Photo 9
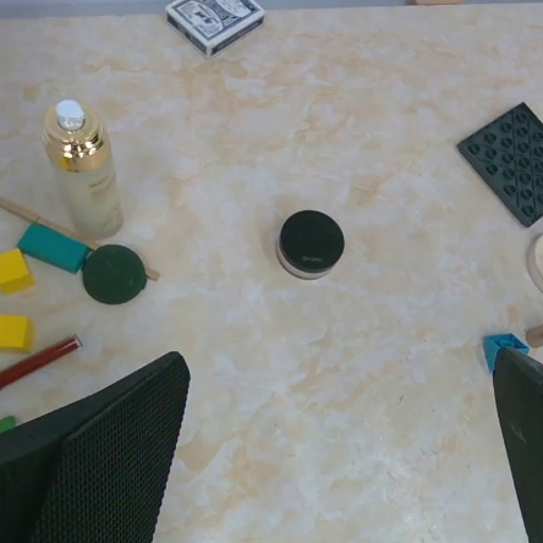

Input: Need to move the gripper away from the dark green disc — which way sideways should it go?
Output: Right.
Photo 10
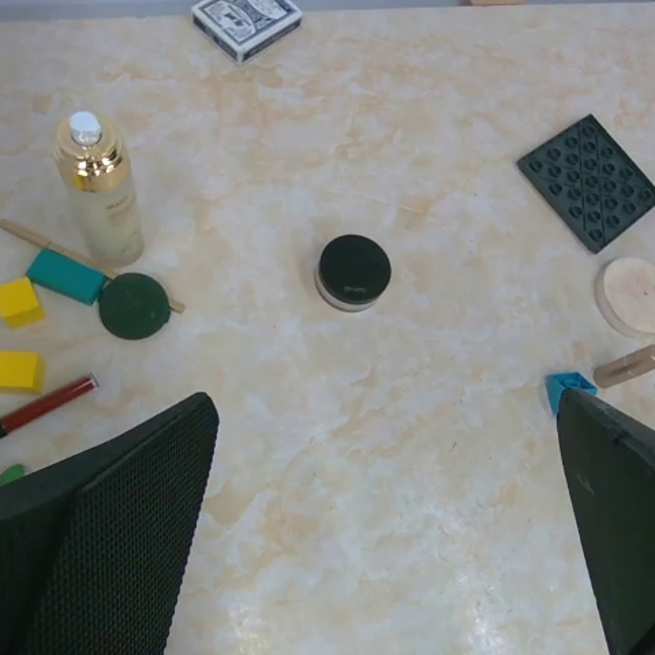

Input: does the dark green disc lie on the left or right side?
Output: Left.
